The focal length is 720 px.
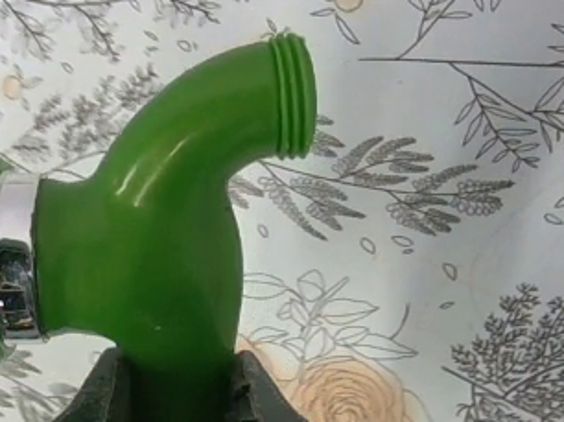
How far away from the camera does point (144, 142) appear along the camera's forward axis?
0.368ft

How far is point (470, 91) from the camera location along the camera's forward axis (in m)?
0.21

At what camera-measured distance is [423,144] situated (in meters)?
0.21

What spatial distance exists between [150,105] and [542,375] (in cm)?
14.1

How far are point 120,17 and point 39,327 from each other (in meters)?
0.17

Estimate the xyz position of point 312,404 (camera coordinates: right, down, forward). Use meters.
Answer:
(0.009, 0.061, 0.227)

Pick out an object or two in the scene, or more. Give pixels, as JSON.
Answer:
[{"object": "bright green water faucet", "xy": [141, 255]}]

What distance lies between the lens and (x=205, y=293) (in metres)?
0.12

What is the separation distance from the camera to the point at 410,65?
21.7 centimetres

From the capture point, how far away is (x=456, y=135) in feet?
0.70

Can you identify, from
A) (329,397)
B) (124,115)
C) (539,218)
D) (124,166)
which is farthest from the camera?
(124,115)

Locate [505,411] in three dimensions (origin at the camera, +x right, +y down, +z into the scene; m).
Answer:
(0.062, 0.056, 0.205)

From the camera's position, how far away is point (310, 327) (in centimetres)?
22.8

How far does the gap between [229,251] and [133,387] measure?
0.03 m

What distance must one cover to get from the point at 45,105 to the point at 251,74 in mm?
179

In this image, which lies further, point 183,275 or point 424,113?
point 424,113

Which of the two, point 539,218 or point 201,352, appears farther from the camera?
point 539,218

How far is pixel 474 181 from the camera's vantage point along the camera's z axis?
21.0 centimetres
